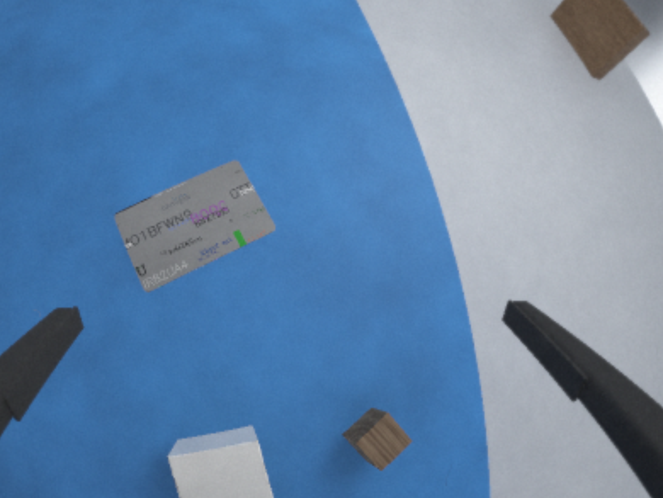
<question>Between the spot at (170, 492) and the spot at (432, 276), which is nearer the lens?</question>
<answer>the spot at (170, 492)</answer>
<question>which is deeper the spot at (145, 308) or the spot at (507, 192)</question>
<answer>the spot at (507, 192)</answer>
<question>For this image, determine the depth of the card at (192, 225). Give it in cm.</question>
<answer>19.9 cm</answer>
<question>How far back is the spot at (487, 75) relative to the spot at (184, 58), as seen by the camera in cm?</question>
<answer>141.9 cm</answer>
